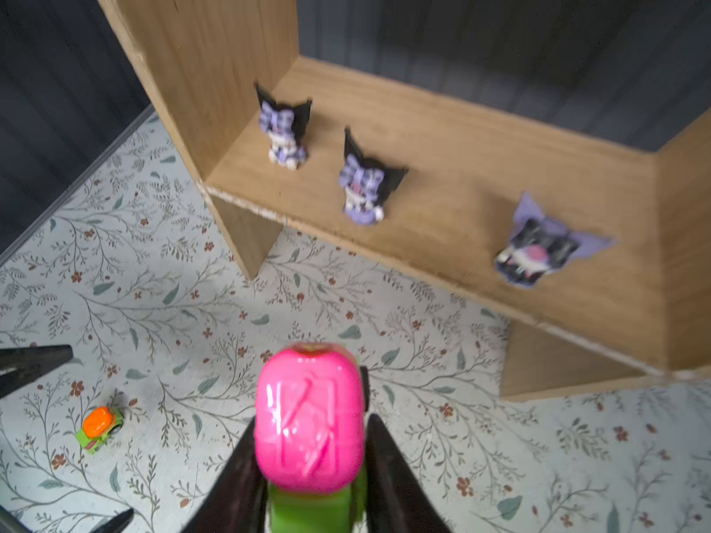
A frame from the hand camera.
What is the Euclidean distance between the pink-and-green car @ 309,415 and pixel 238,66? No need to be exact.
28cm

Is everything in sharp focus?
No, the figurine on the right and the nearest parts of the gripper look blurry.

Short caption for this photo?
Gripper holding a toy near a shelf of figurines

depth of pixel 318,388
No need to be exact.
7cm

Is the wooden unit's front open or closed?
Open, with no door

